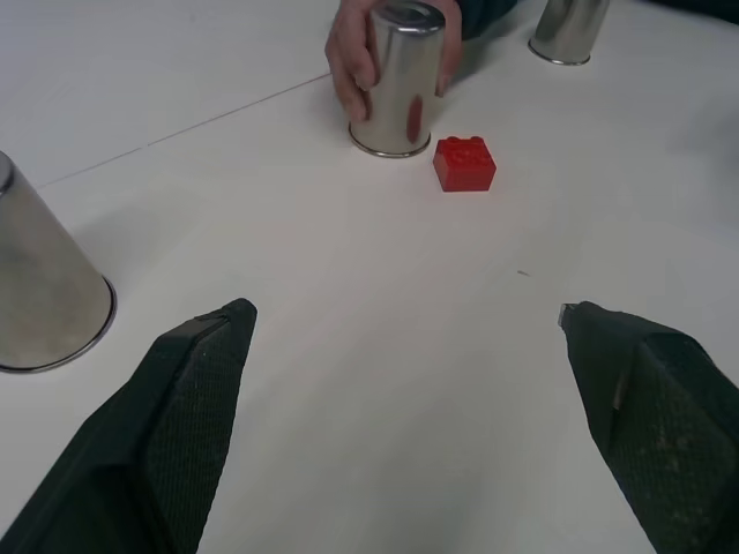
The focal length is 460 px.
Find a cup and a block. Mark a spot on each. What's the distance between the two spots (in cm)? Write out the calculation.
Cup: pixel (397, 80), depth: about 29.1 cm
Block: pixel (464, 163), depth: about 29.1 cm
Gap across the image: about 6.9 cm
Depth gap = 29.1 - 29.1 = 0.0 cm
Straight-line distance = sqrt(gap across the image^2 + depth gap^2) = sqrt(6.9^2 + 0.0^2) = 6.9 cm
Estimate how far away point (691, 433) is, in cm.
6.2
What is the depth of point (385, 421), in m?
0.197
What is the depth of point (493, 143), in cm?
33.8
